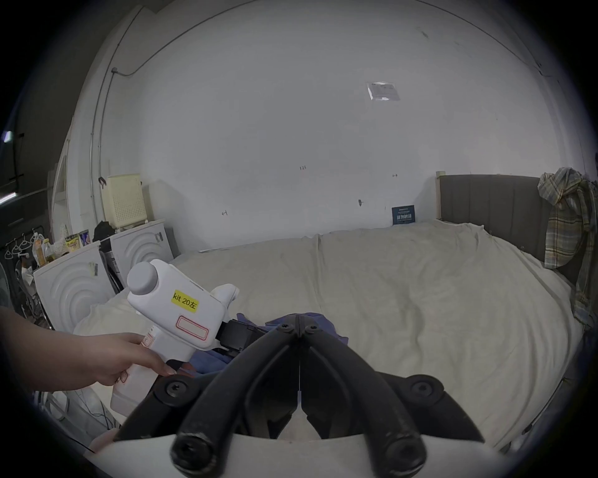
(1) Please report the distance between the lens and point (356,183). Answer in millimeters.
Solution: about 1086 mm
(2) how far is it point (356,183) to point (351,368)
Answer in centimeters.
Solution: about 116.7 cm
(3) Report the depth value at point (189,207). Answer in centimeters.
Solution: about 130.6 cm
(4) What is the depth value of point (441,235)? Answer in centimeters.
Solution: about 68.8 cm
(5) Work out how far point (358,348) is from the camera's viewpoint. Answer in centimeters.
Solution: about 29.2 cm
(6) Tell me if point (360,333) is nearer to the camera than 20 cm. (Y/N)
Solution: N
